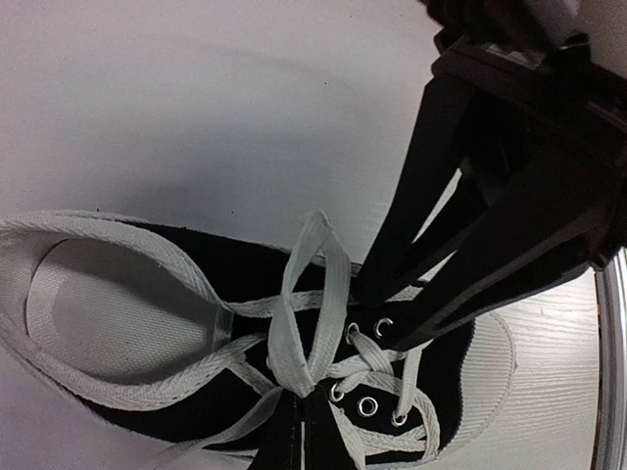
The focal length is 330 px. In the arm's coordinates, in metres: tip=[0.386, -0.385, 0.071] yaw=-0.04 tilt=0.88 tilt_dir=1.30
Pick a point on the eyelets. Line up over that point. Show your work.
Eyelets: at (337, 395)
Going straight down, the gripper lands at: (269, 388)
Gap right in the picture ≈ 0.018 m
Gap up in the picture ≈ 0.001 m
Picture right, in the arm's axes = (cos(yaw), sin(yaw)) = (cos(-0.04), sin(-0.04)) = (0.999, -0.040)
Picture up, in the arm's axes = (-sin(yaw), cos(yaw)) = (0.040, 0.999)
Move = gap right × picture right + gap up × picture up = 0.018 × (0.999, -0.040) + 0.001 × (0.040, 0.999) = (0.018, 0.000) m
Target = tip + move = (0.386, -0.385) + (0.018, 0.000) = (0.404, -0.385) m
Length of the move = √(0.018² + 0.000²) = 0.018 m
Already lined up (within 0.02 m)? 0.018 < 0.02, so yes
